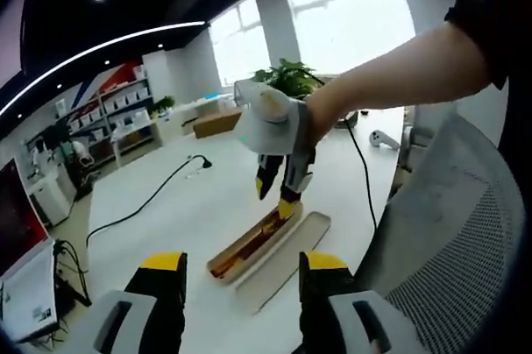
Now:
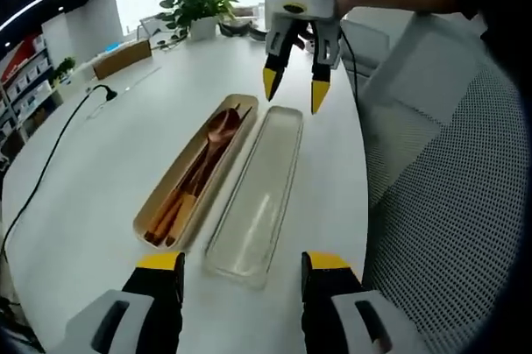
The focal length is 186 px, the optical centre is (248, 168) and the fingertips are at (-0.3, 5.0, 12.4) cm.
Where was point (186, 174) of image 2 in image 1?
[242, 247]
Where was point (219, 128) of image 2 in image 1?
[270, 224]
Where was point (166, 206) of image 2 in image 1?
[227, 260]
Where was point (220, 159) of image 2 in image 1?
[265, 243]
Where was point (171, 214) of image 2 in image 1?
[228, 265]
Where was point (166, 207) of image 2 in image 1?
[226, 261]
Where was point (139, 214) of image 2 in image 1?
[211, 260]
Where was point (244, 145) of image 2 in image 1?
[283, 237]
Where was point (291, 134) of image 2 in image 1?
[318, 233]
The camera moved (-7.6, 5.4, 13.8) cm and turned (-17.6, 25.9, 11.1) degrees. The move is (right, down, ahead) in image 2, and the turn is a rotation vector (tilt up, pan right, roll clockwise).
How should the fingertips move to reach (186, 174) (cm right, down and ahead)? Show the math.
In image 1: (242, 247)
Lens distortion: too large to triangulate
Depth ≈ 19.6 cm
Right of the camera ≈ -6.8 cm
Down from the camera ≈ 0.7 cm
Offset = (right, down, depth) - fingertips = (-6.8, 0.7, 19.6) - (-0.3, 5.0, 12.4) = (-6.5, -4.3, 7.2) cm
Between the fingers? no
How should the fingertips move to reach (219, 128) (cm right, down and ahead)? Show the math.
In image 1: (270, 224)
Lens distortion: too large to triangulate
Depth ≈ 22.2 cm
Right of the camera ≈ -3.6 cm
Down from the camera ≈ -4.9 cm
Offset = (right, down, depth) - fingertips = (-3.6, -4.9, 22.2) - (-0.3, 5.0, 12.4) = (-3.3, -9.9, 9.8) cm
Between the fingers? no
